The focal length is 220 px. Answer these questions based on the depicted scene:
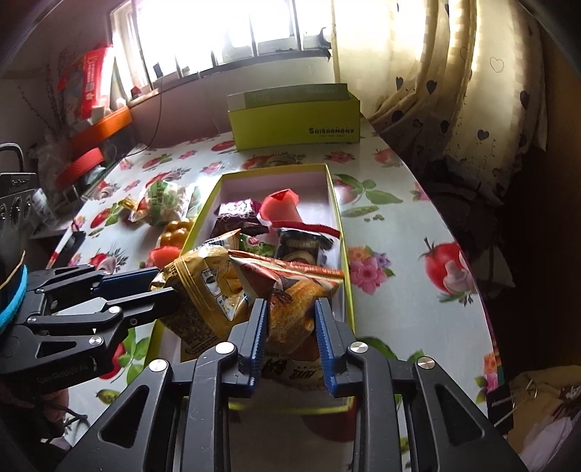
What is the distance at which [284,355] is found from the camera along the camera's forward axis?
0.12 meters

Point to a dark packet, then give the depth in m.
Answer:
[301, 243], 0.190 m

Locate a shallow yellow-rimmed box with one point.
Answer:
(272, 169)

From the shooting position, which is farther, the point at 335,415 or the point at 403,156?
the point at 403,156

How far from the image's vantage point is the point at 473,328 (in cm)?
14.0

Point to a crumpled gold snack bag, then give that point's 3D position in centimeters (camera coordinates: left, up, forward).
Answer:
(203, 287), at (5.6, -2.6, 13.6)

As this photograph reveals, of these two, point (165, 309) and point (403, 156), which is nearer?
point (165, 309)

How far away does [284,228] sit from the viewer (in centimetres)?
19.8

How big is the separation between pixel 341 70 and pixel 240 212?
50.5cm

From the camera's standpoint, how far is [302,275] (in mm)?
138

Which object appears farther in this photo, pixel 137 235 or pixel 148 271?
pixel 137 235

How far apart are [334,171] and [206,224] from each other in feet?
0.71

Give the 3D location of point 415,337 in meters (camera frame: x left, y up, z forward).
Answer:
(-0.103, -0.074, 0.151)

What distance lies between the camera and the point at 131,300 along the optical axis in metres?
0.11

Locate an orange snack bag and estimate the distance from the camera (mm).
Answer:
[291, 312], 118 mm

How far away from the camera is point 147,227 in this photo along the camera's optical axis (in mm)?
303

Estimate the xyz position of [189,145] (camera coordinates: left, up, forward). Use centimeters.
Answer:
(29.6, 29.9, 56.3)

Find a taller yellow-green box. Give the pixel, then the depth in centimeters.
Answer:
(294,123), 40.4 centimeters

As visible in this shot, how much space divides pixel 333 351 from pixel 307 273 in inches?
2.67

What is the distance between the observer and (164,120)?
639mm

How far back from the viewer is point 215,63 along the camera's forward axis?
20.15 inches

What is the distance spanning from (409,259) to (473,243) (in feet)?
1.53
